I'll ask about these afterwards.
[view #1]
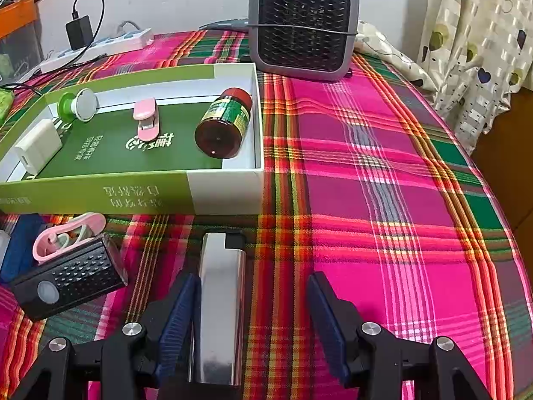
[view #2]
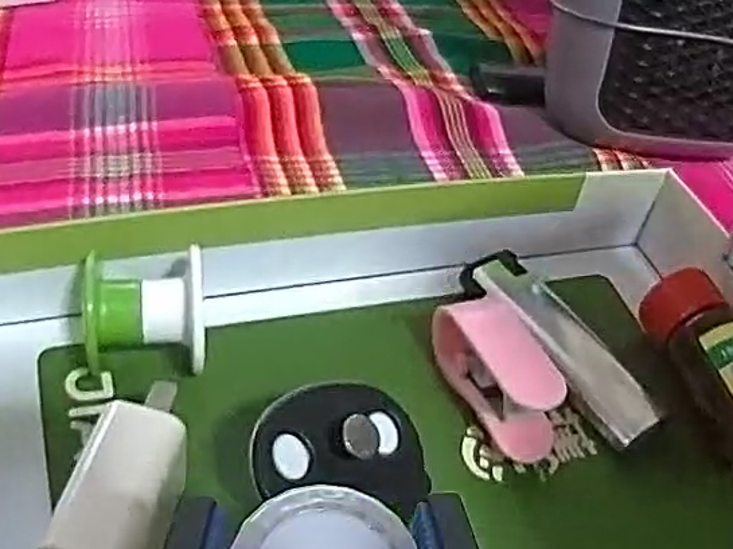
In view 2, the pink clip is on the right.
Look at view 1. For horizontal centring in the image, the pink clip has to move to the right.
